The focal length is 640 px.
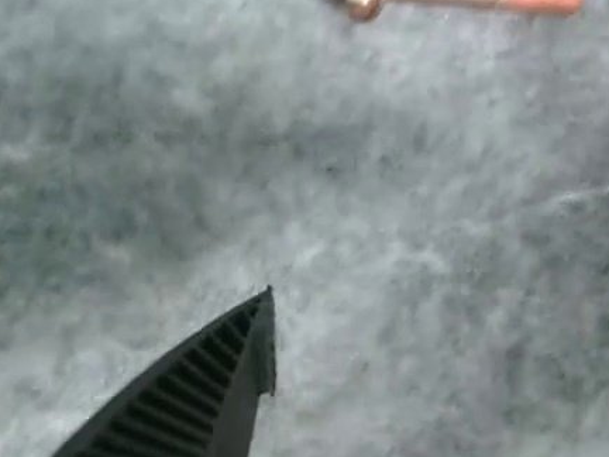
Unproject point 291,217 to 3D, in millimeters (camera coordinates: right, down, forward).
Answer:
(-3, -3, 152)

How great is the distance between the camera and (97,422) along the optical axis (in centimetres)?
9.2

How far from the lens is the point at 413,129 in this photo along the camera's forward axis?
6.45 inches

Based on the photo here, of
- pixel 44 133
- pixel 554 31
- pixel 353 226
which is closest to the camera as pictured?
pixel 44 133

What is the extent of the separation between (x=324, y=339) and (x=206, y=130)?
5.7 cm

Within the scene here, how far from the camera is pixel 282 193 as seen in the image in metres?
0.151

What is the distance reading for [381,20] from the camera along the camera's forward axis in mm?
163

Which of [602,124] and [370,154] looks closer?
[370,154]

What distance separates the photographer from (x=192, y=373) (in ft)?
0.343

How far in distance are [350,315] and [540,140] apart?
74 mm

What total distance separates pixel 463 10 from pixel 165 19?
80 mm

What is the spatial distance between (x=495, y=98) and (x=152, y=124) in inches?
3.62

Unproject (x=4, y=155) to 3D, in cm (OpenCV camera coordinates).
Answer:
(-6.2, -1.5, 13.3)

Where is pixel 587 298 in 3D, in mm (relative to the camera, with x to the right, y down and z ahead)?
(79, 19, 178)

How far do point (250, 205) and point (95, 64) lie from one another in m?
0.046

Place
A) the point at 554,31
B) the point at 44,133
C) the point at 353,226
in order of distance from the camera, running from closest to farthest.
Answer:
the point at 44,133 < the point at 353,226 < the point at 554,31

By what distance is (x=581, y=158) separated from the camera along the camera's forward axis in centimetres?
18.0

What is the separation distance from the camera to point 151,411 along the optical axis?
96 mm

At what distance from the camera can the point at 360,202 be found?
158 mm

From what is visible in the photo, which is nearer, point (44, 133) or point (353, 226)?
point (44, 133)

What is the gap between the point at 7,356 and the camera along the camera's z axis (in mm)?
131

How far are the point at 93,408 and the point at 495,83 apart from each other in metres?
0.129
